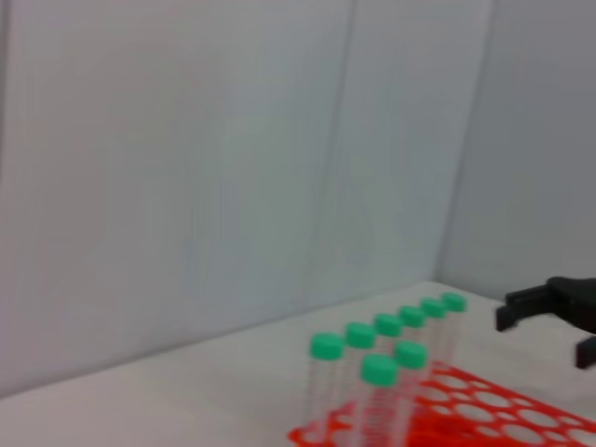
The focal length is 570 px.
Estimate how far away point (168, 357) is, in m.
0.554
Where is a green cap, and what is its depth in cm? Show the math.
Position in the image: (379, 368)
Edges: (361, 368), (396, 372)
Span in the image = sqrt((396 - 361)^2 + (372 - 368)^2) = 35 px
True span ≈ 2.0 cm
Distance = focal length * true span / span in the image = 570 * 2.0 / 35 = 32.6 cm
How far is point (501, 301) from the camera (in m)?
0.953
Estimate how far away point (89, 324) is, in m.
0.496
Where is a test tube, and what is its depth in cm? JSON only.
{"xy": [326, 345], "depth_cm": 33.9}
